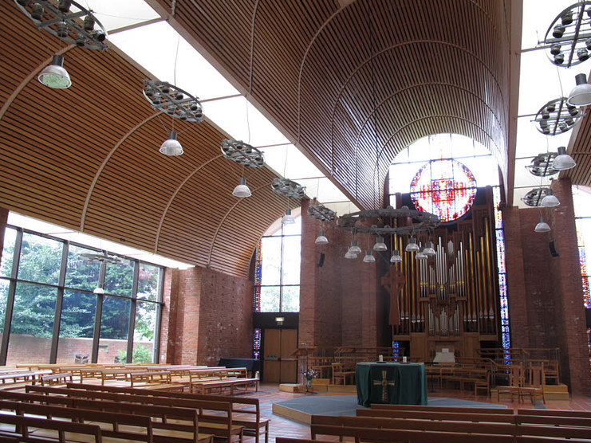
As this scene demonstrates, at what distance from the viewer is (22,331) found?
1214cm

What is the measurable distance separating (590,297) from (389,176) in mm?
7966

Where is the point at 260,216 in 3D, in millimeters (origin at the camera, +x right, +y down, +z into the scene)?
(-1253, -185, 18327)

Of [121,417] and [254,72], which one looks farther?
[254,72]

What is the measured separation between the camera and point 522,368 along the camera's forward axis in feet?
41.9

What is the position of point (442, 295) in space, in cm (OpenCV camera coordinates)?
(498, 253, 1756)

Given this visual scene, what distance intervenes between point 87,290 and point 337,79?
8.83 meters

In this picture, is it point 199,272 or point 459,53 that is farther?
point 199,272

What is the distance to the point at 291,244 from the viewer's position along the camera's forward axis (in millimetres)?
19504

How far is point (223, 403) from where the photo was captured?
5.76 m

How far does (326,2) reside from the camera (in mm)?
10825

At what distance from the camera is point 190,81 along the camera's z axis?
31.2ft

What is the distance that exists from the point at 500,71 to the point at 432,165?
884 centimetres

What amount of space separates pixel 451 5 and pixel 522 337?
10.5 metres

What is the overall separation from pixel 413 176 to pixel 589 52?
13974 millimetres

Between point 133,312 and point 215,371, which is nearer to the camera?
point 215,371

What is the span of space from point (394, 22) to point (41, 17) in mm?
8808

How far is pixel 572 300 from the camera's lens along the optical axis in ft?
48.5

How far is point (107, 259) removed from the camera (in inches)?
518

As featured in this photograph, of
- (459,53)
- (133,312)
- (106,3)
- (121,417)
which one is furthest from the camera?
(133,312)

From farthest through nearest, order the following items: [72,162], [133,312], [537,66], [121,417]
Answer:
[133,312]
[72,162]
[537,66]
[121,417]

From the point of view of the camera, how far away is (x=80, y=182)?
11.5 metres

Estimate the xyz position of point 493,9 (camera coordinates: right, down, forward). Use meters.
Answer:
(3.80, -4.09, 9.94)
